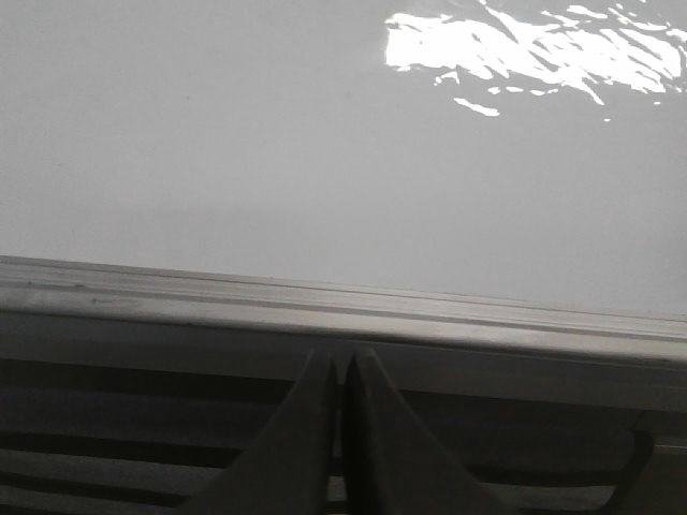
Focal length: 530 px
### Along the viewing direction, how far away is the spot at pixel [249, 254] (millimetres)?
203 mm

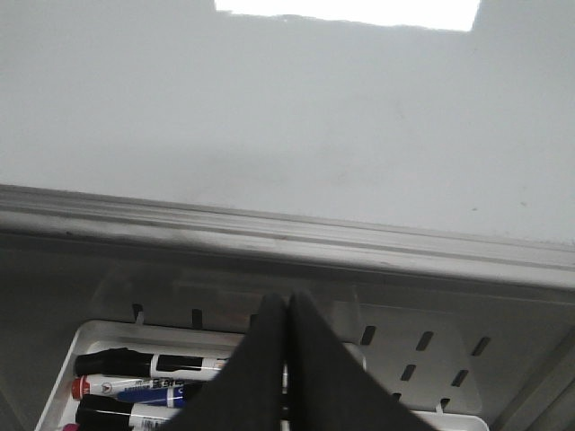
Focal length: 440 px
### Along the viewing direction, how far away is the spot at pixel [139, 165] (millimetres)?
199 mm

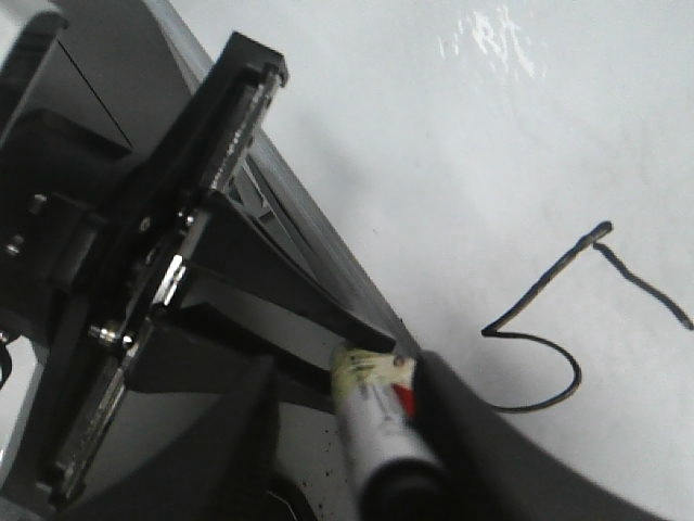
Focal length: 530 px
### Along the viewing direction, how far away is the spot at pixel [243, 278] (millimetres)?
166 mm

